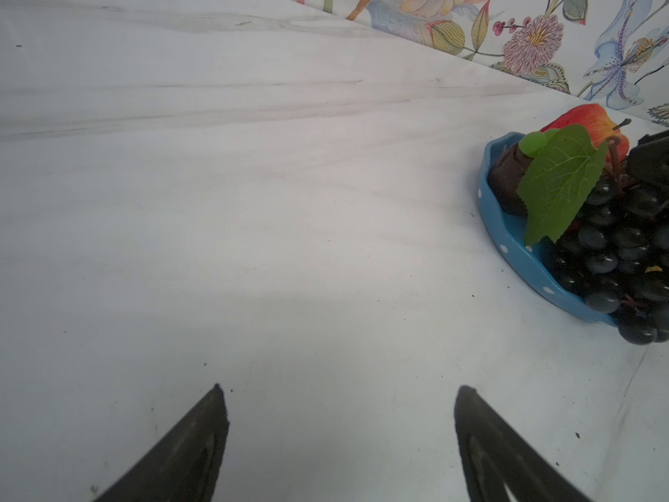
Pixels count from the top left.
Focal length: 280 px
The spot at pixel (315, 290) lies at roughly 17.7 centimeters from the camera.
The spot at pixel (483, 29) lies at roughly 40.8 centimeters from the camera.
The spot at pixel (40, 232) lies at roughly 15.2 centimeters from the camera.
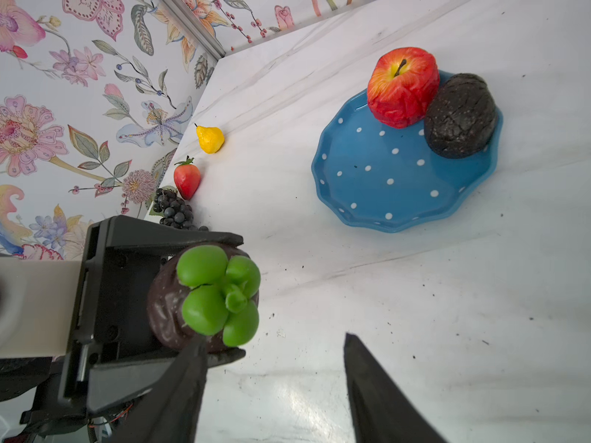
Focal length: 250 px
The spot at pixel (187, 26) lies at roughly 65.1 centimeters from the camera.
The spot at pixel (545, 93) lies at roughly 25.5 centimeters from the camera.
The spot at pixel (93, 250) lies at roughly 14.9 centimeters from the camera.
